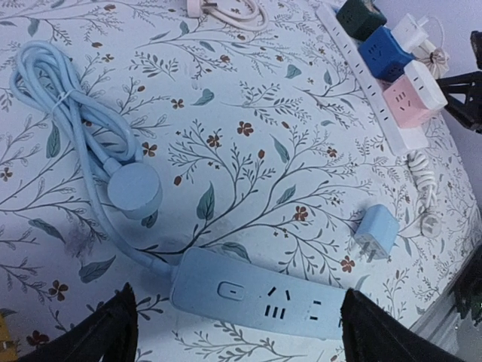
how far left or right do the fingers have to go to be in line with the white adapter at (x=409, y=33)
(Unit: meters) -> Right by 0.233 meters.
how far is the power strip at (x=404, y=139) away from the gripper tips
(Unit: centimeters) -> ~31.9 centimeters.
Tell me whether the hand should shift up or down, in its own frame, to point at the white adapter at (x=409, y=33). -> Up.
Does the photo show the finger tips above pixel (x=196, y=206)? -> No.
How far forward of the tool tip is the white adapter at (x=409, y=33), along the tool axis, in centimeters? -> ~25.9 centimeters.
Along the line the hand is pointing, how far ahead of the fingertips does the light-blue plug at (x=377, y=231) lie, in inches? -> ~4.7 inches.
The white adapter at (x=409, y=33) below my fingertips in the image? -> No.
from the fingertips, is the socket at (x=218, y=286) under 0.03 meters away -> No.
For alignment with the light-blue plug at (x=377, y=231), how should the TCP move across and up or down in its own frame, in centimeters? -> Right by 13.6 centimeters and down by 5.8 centimeters.
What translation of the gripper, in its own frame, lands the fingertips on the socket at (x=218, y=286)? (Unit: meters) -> Left by 0.014 meters, down by 0.045 meters and forward by 0.049 meters.
